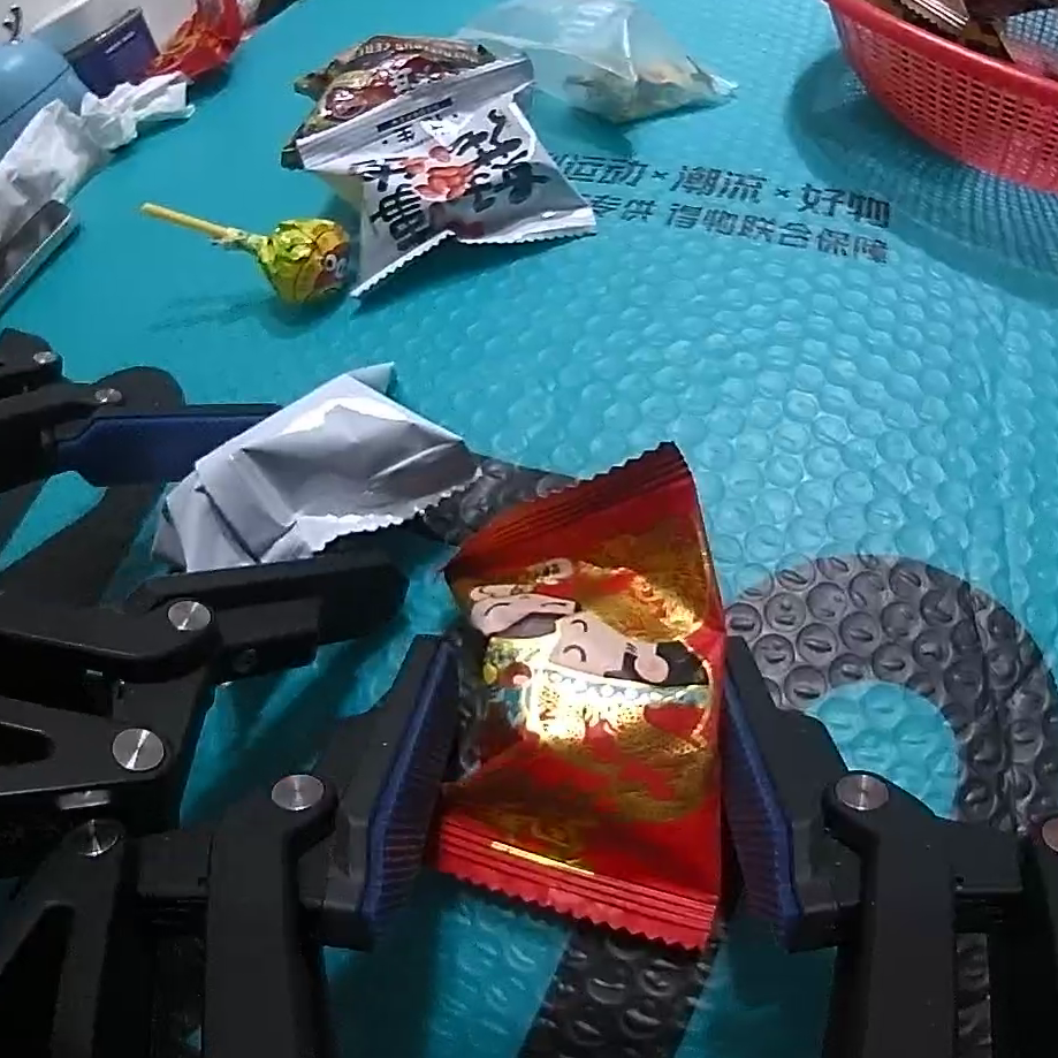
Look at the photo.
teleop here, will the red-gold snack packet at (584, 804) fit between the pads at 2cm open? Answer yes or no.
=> no
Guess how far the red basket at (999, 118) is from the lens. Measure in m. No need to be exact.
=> approx. 0.16m
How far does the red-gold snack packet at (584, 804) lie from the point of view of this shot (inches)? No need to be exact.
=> approx. 4in
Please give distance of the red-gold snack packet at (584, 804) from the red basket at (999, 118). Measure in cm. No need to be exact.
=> approx. 21cm
